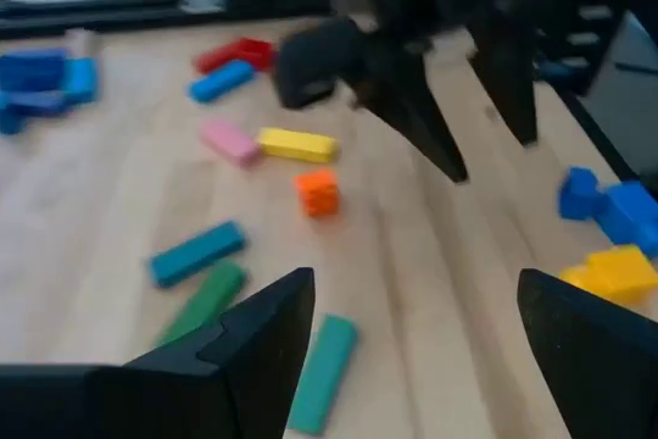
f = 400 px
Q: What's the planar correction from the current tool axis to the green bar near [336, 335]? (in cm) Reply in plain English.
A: To line the gripper up with the green bar near [336, 335] in its own frame, it should move 3.9 cm to the left and 10.4 cm down.
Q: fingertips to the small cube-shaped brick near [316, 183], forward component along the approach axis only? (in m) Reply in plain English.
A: Looking down the gripper's axis, the fingertips are behind the small cube-shaped brick near [316, 183] by 0.217 m.
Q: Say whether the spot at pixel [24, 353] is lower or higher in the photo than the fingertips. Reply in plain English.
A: The spot at pixel [24, 353] is lower in the photo.
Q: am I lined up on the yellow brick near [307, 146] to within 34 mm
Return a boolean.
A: false
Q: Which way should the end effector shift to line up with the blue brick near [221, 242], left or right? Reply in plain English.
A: Horizontally, the blue brick near [221, 242] is offset from the gripper to the left.
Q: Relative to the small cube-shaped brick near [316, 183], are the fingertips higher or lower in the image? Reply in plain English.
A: In the image, the fingertips appear lower than the small cube-shaped brick near [316, 183].
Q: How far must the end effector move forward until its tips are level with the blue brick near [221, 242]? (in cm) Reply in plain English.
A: For the fingertips to be even with the blue brick near [221, 242], the arm must advance 18.8 cm.
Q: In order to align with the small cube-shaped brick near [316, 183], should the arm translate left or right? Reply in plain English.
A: To bring the tool in line with the small cube-shaped brick near [316, 183], nudge it left.
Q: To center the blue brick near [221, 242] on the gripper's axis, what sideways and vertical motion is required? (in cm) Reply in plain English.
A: In the tool frame, pointing the fingers straight at the blue brick near [221, 242] calls for a shift of 13.5 cm to the left and 6.4 cm down.
